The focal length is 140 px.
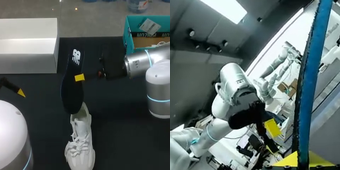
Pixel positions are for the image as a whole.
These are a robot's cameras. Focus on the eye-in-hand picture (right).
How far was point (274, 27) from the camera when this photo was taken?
14.851ft

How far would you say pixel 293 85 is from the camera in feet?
14.333

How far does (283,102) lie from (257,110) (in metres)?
4.241

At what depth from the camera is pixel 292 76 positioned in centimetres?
435.8

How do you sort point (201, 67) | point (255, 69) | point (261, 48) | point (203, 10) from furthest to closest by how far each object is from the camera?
point (255, 69) > point (261, 48) > point (201, 67) > point (203, 10)

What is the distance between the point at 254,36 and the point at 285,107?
8.918 ft

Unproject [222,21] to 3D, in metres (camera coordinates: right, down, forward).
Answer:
(-0.965, -1.594, 3.245)

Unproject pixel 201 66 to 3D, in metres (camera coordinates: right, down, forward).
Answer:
(-1.696, -0.591, 4.041)

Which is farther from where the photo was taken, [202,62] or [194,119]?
[194,119]

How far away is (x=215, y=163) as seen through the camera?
593.2 centimetres

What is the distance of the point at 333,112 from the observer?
0.632 metres

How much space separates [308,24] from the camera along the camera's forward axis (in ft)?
13.825

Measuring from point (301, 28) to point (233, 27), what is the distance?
90.56 inches

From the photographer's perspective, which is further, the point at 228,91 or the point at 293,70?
the point at 293,70

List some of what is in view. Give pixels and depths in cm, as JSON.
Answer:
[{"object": "insole", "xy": [311, 71], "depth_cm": 6.2}]

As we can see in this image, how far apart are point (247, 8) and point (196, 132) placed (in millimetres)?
3748

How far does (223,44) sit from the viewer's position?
399.7 cm

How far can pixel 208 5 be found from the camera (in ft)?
5.054
